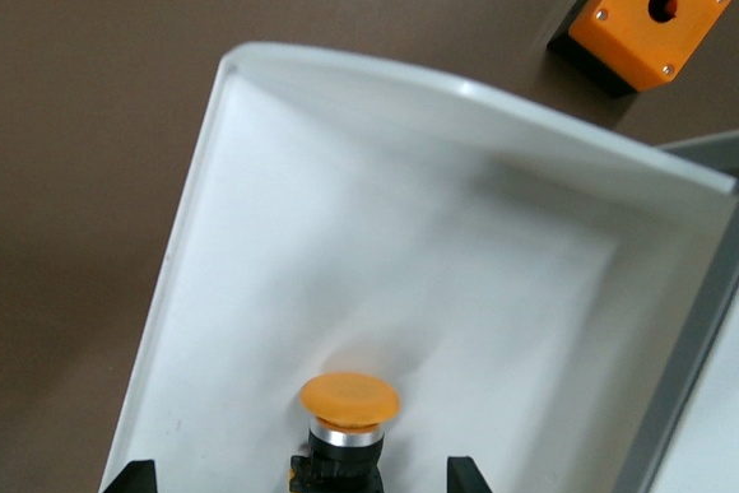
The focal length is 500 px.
Across, is the button bigger than 70 millimetres? Answer: No.
